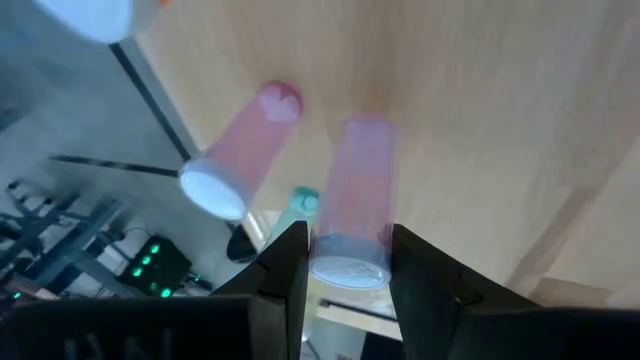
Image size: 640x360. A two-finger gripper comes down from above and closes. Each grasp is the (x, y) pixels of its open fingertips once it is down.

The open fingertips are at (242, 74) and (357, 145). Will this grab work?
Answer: No

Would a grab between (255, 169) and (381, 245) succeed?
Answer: No

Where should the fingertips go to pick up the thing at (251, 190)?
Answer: [[200, 112], [296, 172]]

